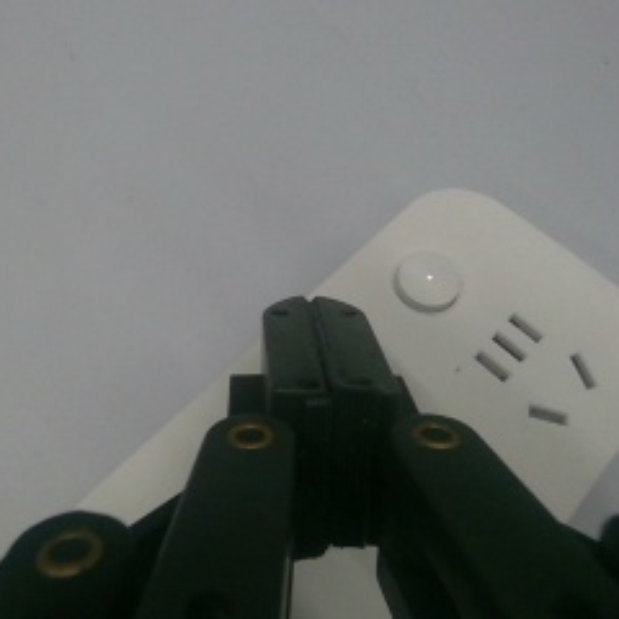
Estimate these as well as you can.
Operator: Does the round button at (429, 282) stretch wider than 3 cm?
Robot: Nope
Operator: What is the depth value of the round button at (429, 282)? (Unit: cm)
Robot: 12.4 cm
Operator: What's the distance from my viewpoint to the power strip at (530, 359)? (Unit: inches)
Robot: 4.6 in
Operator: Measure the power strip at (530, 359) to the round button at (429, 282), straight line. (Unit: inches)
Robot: 1.0 in
